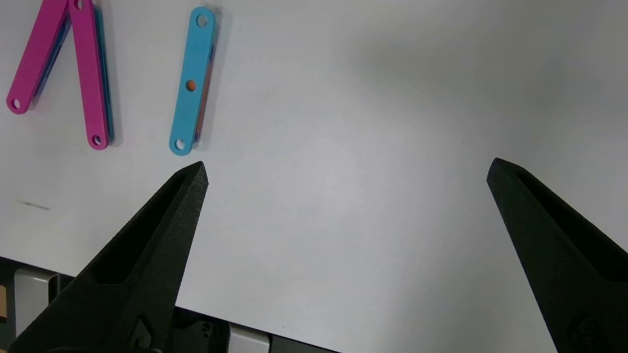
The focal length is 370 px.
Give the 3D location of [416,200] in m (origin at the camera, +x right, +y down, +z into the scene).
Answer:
(0.083, 0.020, 0.296)

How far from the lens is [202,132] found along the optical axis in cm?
32.1

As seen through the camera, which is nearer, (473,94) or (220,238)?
(473,94)

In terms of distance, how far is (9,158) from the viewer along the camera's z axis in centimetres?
37.2

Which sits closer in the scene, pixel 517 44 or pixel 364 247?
pixel 517 44

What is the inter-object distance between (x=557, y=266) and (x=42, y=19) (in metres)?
0.396

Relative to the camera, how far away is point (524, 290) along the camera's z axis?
294 millimetres

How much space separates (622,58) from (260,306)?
34.9cm

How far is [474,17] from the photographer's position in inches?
10.13

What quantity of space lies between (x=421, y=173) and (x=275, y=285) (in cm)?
16.9

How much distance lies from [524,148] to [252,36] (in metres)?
0.224

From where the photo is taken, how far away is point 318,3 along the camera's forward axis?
27.6 cm

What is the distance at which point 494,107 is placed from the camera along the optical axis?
26.8cm

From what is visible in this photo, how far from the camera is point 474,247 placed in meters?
0.294

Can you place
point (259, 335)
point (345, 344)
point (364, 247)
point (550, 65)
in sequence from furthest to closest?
point (259, 335) → point (345, 344) → point (364, 247) → point (550, 65)

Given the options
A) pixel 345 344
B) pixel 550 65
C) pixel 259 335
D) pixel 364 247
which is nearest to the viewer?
pixel 550 65

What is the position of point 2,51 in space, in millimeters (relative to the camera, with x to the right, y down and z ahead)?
(-287, -115, 343)

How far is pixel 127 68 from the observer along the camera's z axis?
32.1 centimetres

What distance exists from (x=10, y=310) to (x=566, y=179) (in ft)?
2.243

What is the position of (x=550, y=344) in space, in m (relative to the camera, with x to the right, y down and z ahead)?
(0.200, 0.142, 0.300)

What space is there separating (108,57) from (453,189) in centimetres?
31.1

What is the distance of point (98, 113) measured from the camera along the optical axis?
324mm

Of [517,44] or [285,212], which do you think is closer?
[517,44]
